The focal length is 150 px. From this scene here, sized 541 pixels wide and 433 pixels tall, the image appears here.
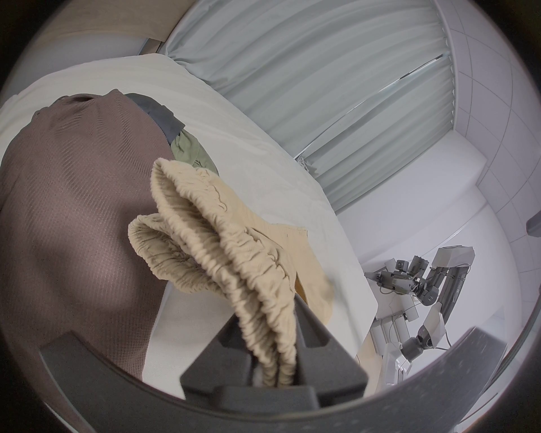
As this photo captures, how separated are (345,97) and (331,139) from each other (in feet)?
1.42

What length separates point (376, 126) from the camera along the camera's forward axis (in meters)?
1.14

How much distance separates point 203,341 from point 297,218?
0.47m

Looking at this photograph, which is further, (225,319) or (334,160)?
(334,160)

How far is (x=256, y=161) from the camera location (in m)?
0.55

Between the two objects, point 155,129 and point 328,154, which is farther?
point 328,154

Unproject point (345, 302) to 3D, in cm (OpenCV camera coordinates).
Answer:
(28.5, 32.5, 46.4)

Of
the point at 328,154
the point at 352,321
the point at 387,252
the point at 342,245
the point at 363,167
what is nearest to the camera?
the point at 352,321

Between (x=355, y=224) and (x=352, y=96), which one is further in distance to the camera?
(x=355, y=224)

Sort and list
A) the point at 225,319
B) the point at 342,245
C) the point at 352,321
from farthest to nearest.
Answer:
the point at 342,245
the point at 352,321
the point at 225,319

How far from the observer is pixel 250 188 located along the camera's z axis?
1.296ft

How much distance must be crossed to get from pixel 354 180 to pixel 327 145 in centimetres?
71.5

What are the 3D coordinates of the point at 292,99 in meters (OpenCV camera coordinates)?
(0.174, -0.911, 0.946)

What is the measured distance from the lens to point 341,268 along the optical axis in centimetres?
61.8

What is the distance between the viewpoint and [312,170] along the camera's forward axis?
157.7 centimetres

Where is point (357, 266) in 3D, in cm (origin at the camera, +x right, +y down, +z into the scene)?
(64.4, 36.7, 95.6)

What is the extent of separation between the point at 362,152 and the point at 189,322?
6.413 ft

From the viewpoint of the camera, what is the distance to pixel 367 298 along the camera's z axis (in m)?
0.74

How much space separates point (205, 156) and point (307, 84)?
113.8 centimetres

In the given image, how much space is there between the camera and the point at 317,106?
1002 millimetres

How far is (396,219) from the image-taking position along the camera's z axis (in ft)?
5.52

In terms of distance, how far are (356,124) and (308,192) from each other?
3.166ft

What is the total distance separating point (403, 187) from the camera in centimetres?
164.9
